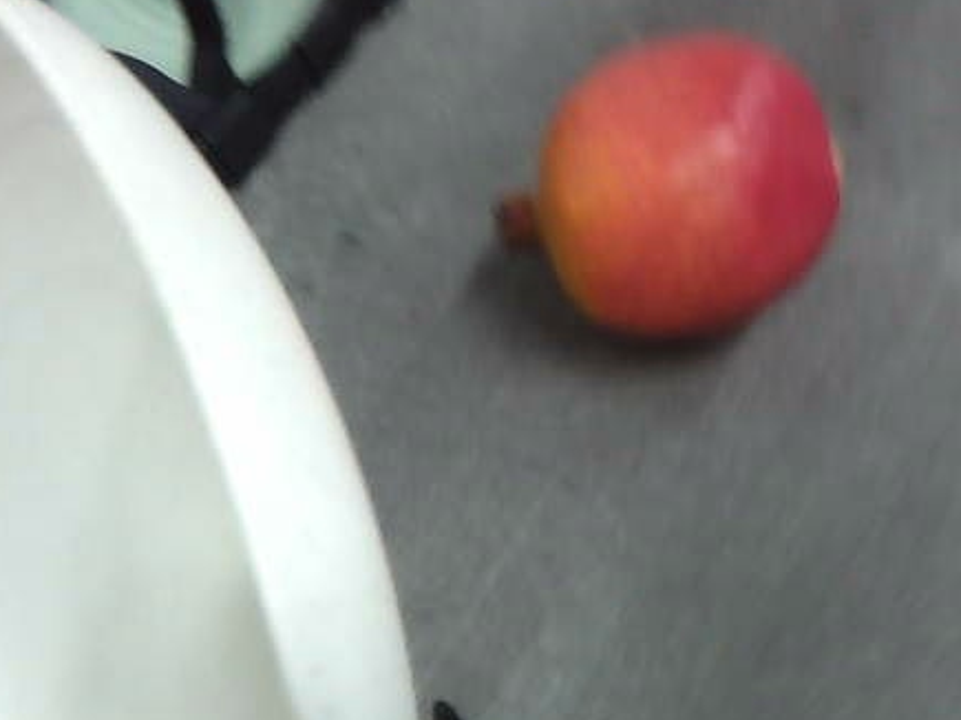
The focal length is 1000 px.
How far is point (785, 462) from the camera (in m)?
0.278
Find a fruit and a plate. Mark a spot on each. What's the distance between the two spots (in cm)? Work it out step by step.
Fruit: pixel (683, 204), depth ~ 24.7 cm
Plate: pixel (113, 606), depth ~ 18.6 cm
Gap in the image plane ~ 15.4 cm
Depth gap = 24.7 - 18.6 = 6.1 cm
Total distance = sqrt(gap in the image plane**2 + depth gap**2) = sqrt(15.4**2 + 6.1**2) = 16.6 cm
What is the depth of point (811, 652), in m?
0.255
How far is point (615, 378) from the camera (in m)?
0.302
